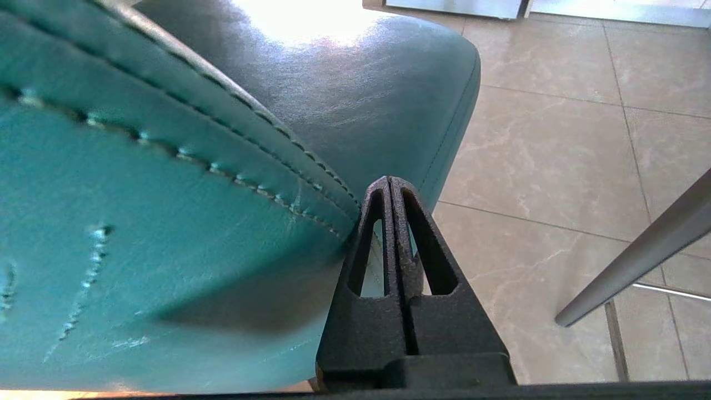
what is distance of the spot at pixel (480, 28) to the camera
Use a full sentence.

In this image, the depth of the spot at pixel (480, 28) is roughly 1657 mm.

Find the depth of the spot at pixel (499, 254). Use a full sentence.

The distance between the camera and the spot at pixel (499, 254) comes out to 888 mm.

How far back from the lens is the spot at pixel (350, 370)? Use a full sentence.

The spot at pixel (350, 370) sits 65 mm from the camera.

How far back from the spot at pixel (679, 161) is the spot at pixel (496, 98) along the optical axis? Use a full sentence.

The extra depth of the spot at pixel (496, 98) over the spot at pixel (679, 161) is 245 mm.

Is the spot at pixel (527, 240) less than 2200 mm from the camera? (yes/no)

yes

